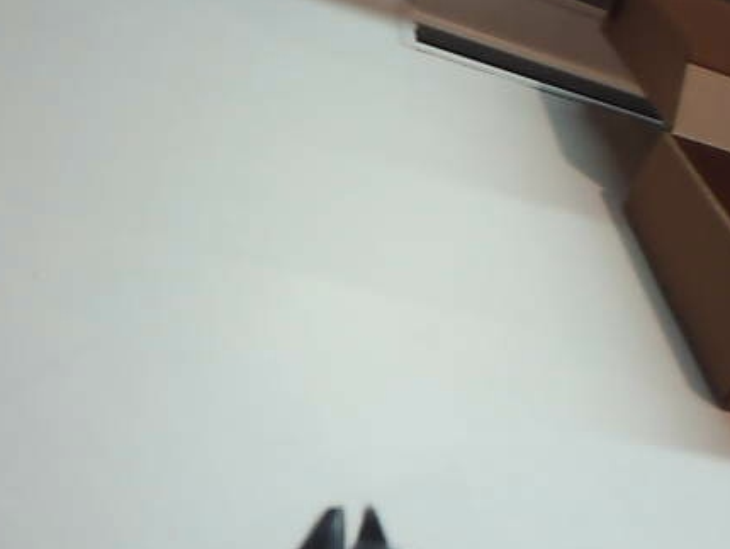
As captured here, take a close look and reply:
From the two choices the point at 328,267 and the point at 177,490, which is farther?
the point at 328,267

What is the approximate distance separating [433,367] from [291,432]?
3.05 inches

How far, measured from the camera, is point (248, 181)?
16.00 inches

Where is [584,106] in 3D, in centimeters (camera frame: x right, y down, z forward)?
(19.2, -14.7, 65.5)

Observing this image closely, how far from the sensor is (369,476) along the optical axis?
284 millimetres

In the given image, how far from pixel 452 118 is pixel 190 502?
0.36m

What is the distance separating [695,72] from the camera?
62.8 centimetres

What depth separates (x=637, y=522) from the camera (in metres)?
0.31

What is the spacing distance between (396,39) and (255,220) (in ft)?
1.02

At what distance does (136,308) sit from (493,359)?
0.16 meters

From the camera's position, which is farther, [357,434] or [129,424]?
[357,434]

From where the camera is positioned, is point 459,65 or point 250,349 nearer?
point 250,349

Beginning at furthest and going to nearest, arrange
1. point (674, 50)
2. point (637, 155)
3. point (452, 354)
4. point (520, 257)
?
point (637, 155)
point (674, 50)
point (520, 257)
point (452, 354)

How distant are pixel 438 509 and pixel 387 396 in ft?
0.17

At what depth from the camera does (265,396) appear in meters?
0.30

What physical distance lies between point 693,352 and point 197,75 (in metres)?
0.33

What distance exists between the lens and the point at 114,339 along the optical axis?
30.0 cm

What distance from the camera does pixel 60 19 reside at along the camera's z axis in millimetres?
478

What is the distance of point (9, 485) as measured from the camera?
0.24 metres

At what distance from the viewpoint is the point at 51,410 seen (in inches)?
10.56

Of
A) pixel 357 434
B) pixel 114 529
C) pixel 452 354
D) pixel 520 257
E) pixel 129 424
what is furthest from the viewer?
pixel 520 257

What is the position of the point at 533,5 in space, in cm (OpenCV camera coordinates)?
(15.9, -25.3, 70.6)

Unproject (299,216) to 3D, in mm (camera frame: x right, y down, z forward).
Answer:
(-33, -30, 395)
